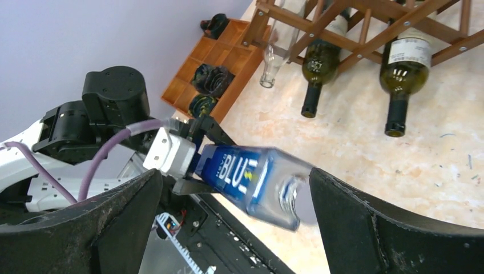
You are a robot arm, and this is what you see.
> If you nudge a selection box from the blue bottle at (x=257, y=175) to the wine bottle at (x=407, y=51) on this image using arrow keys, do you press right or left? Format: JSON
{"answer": "right"}
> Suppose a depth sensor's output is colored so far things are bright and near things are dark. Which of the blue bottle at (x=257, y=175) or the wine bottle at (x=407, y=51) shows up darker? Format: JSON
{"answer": "the blue bottle"}
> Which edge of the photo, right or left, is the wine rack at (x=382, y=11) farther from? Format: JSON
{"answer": "left"}
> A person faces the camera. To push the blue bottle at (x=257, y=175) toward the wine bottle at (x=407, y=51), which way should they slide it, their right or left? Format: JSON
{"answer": "left"}
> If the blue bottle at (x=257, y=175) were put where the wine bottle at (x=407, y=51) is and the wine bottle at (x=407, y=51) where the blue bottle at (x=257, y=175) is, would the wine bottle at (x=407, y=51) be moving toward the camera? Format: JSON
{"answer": "yes"}
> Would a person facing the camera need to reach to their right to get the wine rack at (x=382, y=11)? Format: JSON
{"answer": "no"}
